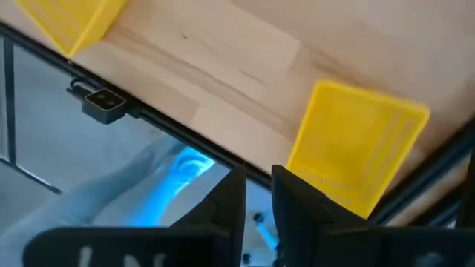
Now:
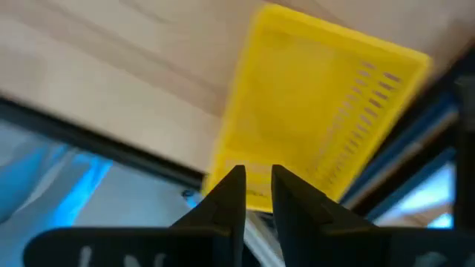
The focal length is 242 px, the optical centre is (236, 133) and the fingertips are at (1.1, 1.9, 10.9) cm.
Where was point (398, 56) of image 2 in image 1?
[407, 109]
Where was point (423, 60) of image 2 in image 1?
[426, 112]
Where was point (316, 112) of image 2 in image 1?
[363, 143]
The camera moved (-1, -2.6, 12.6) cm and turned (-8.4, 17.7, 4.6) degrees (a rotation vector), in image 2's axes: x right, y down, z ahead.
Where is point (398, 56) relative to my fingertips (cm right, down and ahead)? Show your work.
Match in image 1: (407, 109)
Lens distortion: small
Corrected for the turn = (407, 109) rotated by (8.4, -17.7, -4.6) degrees = (312, 69)
Disparity in x = 312 − 398 = -86 px
Pixels from centre = 312 − 236 = 76 px
Depth = (focal length × move right − pixels from centre × move ahead) ÷ disparity = (242 × (-1) − 76 × 12.6) ÷ (-86) = (-242 − 957.6) ÷ (-86) = -1199.6 ÷ (-86) = 13.9 cm
Right of the camera = (x − centre x) × depth ÷ focal length = (398 − 236) × 13.9 ÷ 242 = 9.3 cm
Down from the camera = (y − centre y) × depth ÷ focal length = (56 − 133) × 13.9 ÷ 242 = -4.4 cm
Offset = (right, down, depth) − fingertips = (9.3, -4.4, 13.9) − (1.1, 1.9, 10.9) = (8.2, -6.3, 3.0) cm
Would closing now pinch that exact spot? no
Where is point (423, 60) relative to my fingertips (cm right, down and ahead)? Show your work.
Match in image 1: (426, 112)
Lens distortion: small
Corrected for the turn = (426, 112) rotated by (8.4, -17.7, -4.6) degrees = (326, 71)
Disparity in x = 326 − 423 = -97 px
Pixels from centre = 326 − 236 = 90 px
Depth = (focal length × move right − pixels from centre × move ahead) ÷ disparity = (242 × (-1) − 90 × 12.6) ÷ (-97) = (-242 − 1134) ÷ (-97) = -1376 ÷ (-97) = 14.2 cm
Right of the camera ≈ 11.2 cm
Down from the camera ≈ -4.3 cm
Offset = (right, down, depth) − fingertips = (11.2, -4.3, 14.2) − (1.1, 1.9, 10.9) = (10.1, -6.2, 3.3) cm
Would closing now pinch that exact spot? no
